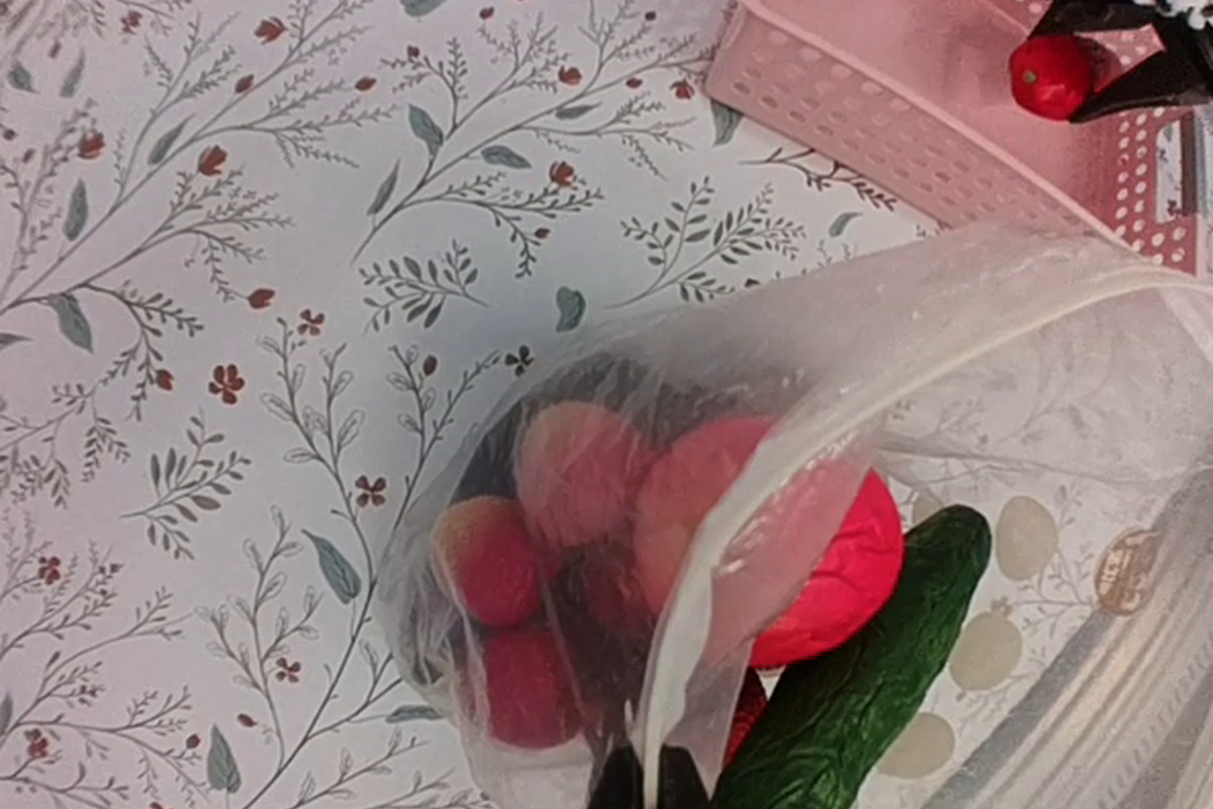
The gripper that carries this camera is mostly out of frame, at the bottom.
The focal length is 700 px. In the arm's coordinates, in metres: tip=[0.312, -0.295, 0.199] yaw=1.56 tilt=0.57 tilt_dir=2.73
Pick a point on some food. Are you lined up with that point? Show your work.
Food: pixel (779, 769)
Where the gripper would land: (534, 582)
Gap right in the image ≈ 0.041 m
Gap up in the image ≈ -0.024 m
Image right, in the arm's axes = (cos(yaw), sin(yaw)) = (cos(1.56), sin(1.56)) = (0.011, 1.000)
Image up, in the arm's axes = (-sin(yaw), cos(yaw)) = (-1.000, 0.011)
Move = gap right * image right + gap up * image up = 0.041 * (0.011, 1.000) + (-0.024) * (-1.000, 0.011) = (0.024, 0.041) m
New position = tip + move = (0.312, -0.295) + (0.024, 0.041) = (0.336, -0.254) m
Distance to move = sqrt(0.024^2 + 0.041^2) = 0.048 m
Lined up (within 0.02 m)? 0.048 >= 0.02, so no
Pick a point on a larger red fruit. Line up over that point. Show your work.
Larger red fruit: pixel (850, 585)
Where the gripper would land: (534, 582)
Gap right in the image ≈ 0.059 m
Gap up in the image ≈ 0.019 m
Image right, in the arm's axes = (cos(yaw), sin(yaw)) = (cos(1.56), sin(1.56)) = (0.011, 1.000)
Image up, in the arm's axes = (-sin(yaw), cos(yaw)) = (-1.000, 0.011)
Move = gap right * image right + gap up * image up = 0.059 * (0.011, 1.000) + 0.019 * (-1.000, 0.011) = (-0.018, 0.059) m
New position = tip + move = (0.312, -0.295) + (-0.018, 0.059) = (0.294, -0.236) m
Distance to move = sqrt((-0.018)^2 + 0.059^2) = 0.062 m
Lined up already (within 0.02 m)? 0.062 >= 0.02, so no
